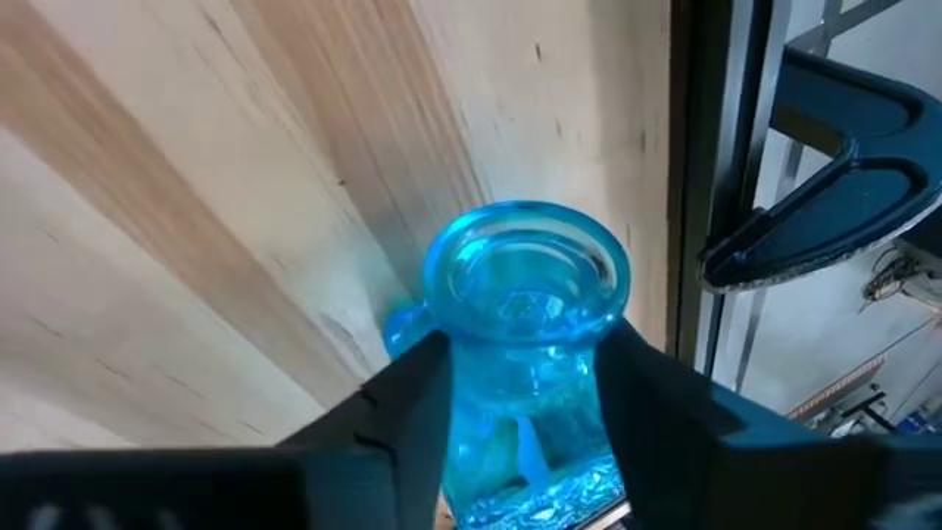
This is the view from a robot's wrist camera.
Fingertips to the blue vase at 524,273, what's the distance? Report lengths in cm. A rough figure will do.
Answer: Something like 2 centimetres.
